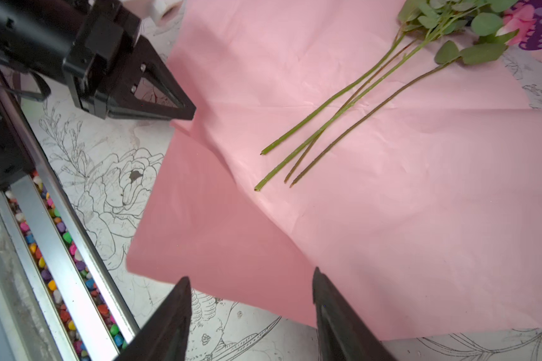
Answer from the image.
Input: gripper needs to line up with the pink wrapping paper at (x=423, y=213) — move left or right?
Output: right
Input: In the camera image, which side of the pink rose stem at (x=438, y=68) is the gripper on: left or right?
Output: left
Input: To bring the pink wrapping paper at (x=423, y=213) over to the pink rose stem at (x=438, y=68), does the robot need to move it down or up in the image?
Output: up
